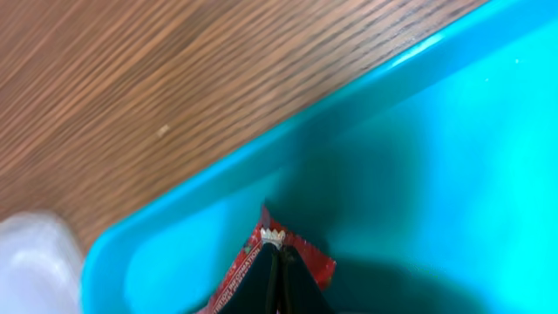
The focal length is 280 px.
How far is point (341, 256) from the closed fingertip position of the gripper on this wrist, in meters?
0.038

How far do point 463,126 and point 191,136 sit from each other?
115mm

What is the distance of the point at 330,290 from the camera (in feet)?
0.408

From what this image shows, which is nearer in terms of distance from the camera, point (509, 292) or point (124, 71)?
point (509, 292)

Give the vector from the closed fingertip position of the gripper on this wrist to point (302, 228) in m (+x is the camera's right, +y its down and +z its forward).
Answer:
(0.011, -0.003, 0.029)

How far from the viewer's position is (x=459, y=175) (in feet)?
0.342

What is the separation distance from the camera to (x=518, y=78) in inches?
3.76

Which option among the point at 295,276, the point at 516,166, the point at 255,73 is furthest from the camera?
the point at 255,73

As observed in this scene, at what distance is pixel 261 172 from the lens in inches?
4.85

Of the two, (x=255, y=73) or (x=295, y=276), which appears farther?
(x=255, y=73)

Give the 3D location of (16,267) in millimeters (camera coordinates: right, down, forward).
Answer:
(-159, 66, 169)

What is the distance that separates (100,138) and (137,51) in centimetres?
5.2

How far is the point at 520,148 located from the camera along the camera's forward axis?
9.8 cm

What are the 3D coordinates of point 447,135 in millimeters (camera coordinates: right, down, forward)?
(62, -8, 104)

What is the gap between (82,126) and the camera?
15.8cm

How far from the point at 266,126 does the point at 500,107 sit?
0.288 ft

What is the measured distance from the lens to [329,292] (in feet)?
0.408

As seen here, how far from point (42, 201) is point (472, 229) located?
0.231 meters

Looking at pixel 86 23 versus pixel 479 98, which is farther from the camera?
pixel 86 23

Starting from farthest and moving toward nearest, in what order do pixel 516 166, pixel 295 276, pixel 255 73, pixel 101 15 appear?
pixel 101 15 → pixel 255 73 → pixel 516 166 → pixel 295 276

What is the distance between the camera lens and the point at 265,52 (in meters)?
0.122

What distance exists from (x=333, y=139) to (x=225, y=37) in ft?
0.219

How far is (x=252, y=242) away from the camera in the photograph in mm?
124

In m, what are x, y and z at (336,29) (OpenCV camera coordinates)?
(0.023, -0.051, 0.113)

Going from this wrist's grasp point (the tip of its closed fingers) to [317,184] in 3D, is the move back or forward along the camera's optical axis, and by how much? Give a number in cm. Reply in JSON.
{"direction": "forward", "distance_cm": 2.5}

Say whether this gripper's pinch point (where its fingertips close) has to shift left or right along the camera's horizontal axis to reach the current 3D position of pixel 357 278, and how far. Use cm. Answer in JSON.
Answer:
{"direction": "right", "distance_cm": 3.4}

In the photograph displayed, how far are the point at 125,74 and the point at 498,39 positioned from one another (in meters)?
0.161
